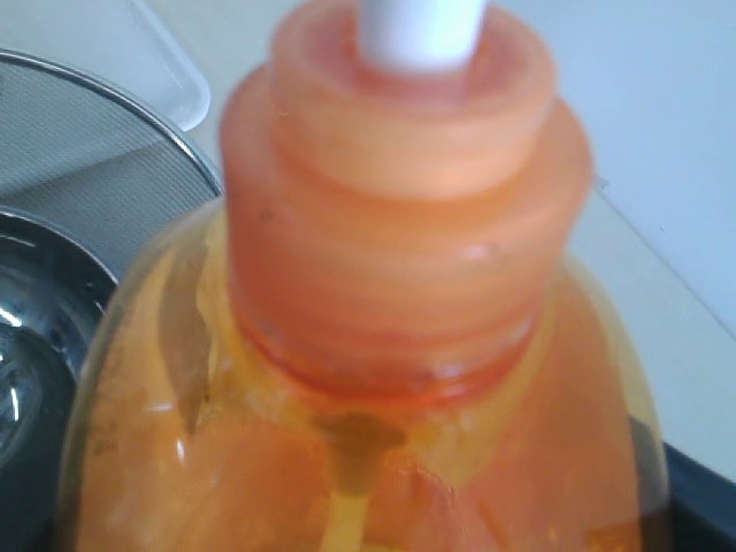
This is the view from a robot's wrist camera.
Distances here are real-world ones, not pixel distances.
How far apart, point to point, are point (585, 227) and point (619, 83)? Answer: ~9.9 centimeters
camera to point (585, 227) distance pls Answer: ~41.0 centimeters
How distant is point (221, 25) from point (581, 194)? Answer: ~28.1 centimeters
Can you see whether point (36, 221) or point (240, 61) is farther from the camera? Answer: point (240, 61)
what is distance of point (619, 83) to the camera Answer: ~38.0 centimeters
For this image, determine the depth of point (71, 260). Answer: ~20.7 centimeters
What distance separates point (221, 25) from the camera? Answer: ~38.9 centimeters
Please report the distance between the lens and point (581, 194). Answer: ~41.7 centimeters
